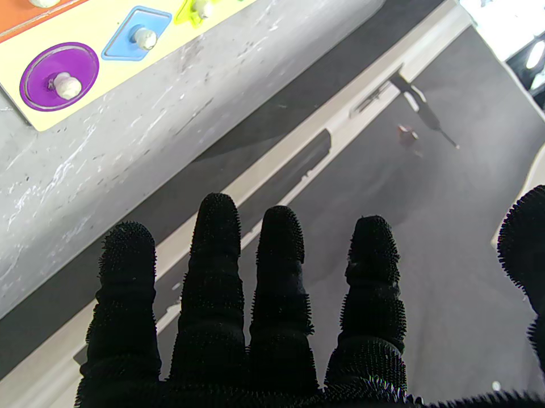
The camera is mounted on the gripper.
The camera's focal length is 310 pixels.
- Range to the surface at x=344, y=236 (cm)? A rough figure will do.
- Roughly 63 cm
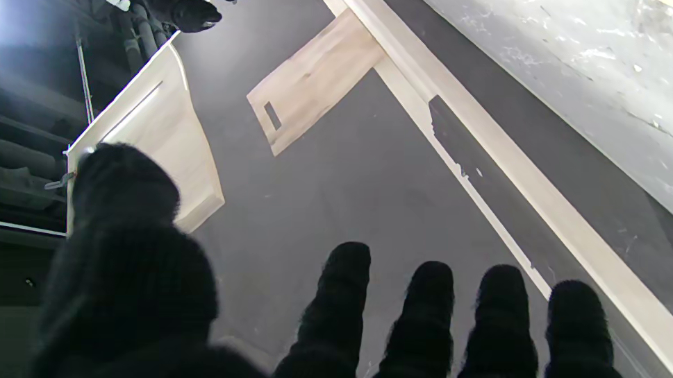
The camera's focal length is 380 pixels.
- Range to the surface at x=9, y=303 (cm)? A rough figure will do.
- Roughly 214 cm
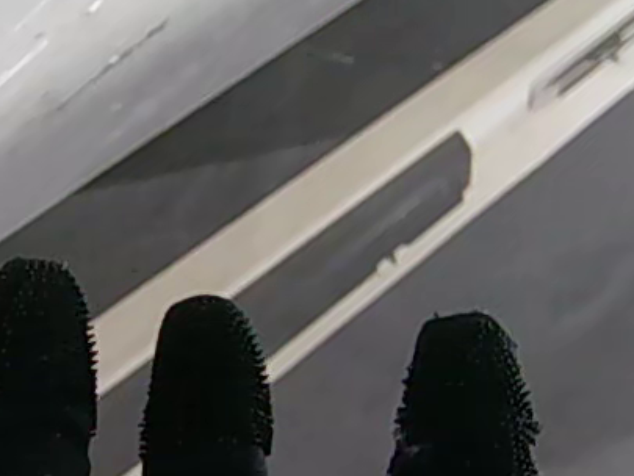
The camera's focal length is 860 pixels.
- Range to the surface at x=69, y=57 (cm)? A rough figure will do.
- Roughly 35 cm
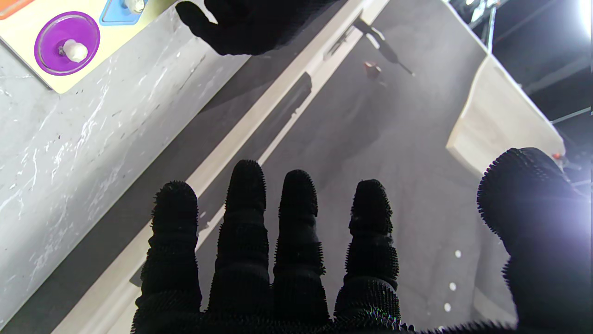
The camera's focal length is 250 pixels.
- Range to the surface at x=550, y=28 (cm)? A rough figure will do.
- Roughly 295 cm
